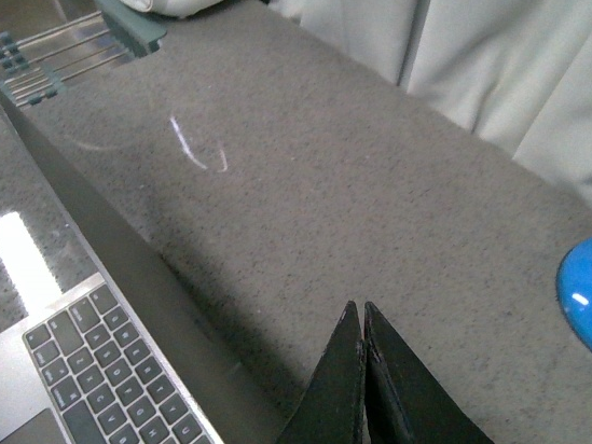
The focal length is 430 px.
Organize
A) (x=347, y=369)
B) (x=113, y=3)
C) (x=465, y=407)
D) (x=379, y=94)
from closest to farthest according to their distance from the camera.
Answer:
(x=347, y=369) → (x=465, y=407) → (x=379, y=94) → (x=113, y=3)

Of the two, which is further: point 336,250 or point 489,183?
point 489,183

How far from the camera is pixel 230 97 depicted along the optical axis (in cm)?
55.3

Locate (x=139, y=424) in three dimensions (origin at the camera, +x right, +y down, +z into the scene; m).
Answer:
(-0.113, 0.147, 0.317)

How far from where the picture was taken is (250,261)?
0.408 meters

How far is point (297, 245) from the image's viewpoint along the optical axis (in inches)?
16.39

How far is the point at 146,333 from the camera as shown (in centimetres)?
14.5

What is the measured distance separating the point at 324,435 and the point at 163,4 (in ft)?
2.241

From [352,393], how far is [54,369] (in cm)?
35.1

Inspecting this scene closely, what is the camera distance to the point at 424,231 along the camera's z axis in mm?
420

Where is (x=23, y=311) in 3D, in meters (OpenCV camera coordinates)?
(-0.237, 0.078, 0.382)

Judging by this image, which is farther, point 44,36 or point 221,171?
point 44,36

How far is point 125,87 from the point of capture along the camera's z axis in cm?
57.1

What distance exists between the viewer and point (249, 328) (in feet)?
1.209

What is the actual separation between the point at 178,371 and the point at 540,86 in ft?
1.432

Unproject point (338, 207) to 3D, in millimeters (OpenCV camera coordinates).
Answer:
(44, -15, 442)

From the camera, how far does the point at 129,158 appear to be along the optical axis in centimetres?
49.3

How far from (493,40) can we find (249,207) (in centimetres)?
31.0

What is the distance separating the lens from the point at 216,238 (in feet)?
1.396

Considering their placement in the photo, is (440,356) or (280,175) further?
(280,175)

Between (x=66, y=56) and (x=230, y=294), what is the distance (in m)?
0.542

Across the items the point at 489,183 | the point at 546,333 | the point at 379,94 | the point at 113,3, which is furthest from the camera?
the point at 113,3

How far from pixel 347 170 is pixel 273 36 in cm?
29.0
